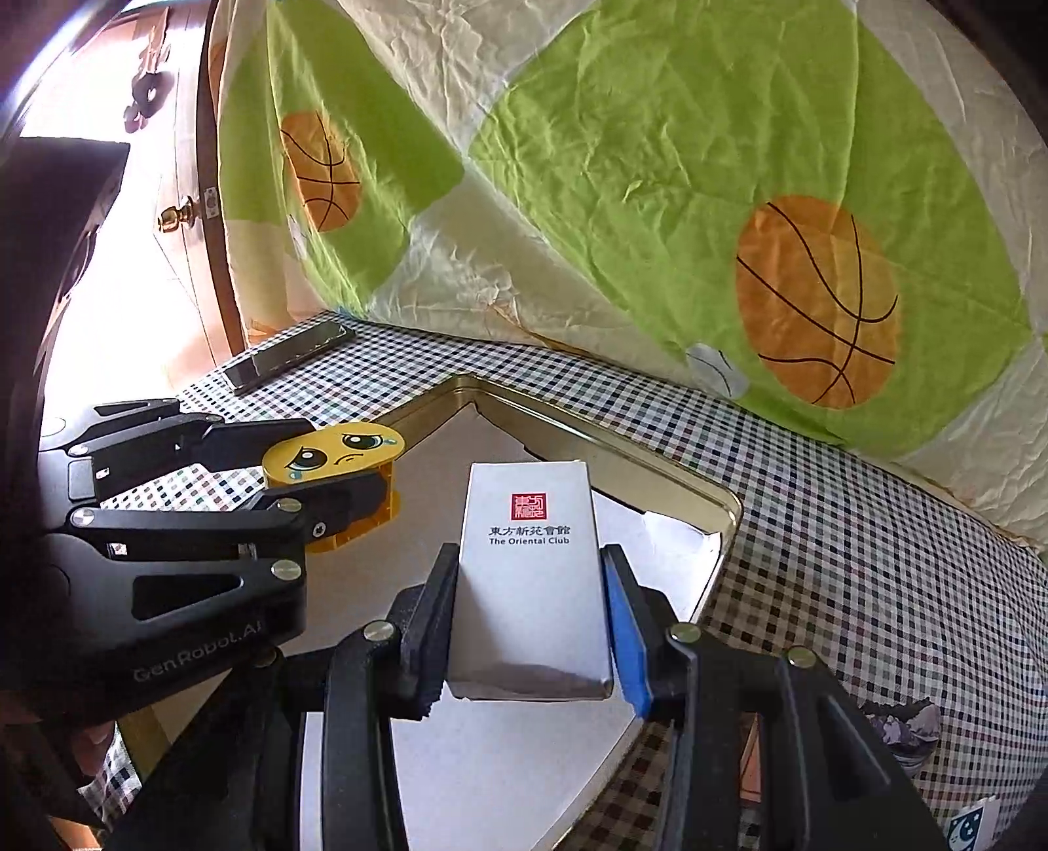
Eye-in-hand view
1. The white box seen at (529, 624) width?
1.5 in.
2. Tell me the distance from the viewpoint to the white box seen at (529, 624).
3.7 in.
